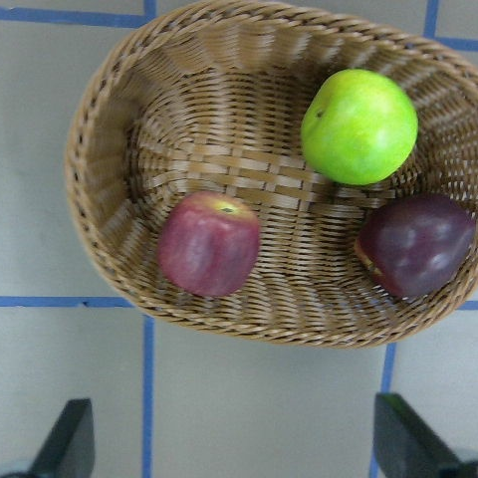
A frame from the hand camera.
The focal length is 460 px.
Distance from the claw tips to the dark maroon apple @ 414,241 is estimated at 0.262 m.
In the gripper's frame, the lime green apple @ 358,128 sits relative to its pointing line, up or down, at 0.117 m up.
The lime green apple @ 358,128 lies to the gripper's right.
